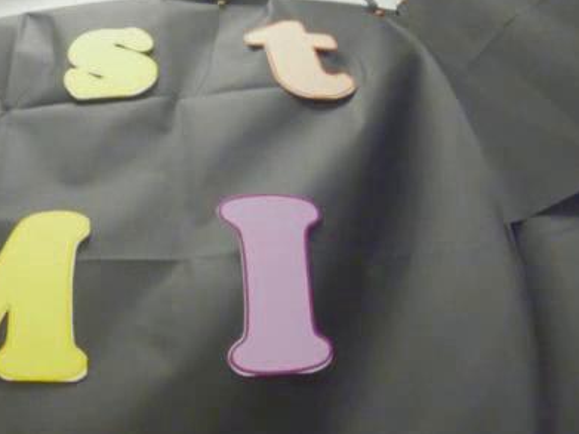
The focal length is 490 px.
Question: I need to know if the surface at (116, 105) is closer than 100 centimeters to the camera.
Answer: Yes

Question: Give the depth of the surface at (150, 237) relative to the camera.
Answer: 68.4 centimeters

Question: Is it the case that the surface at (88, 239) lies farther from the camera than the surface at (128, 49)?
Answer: No

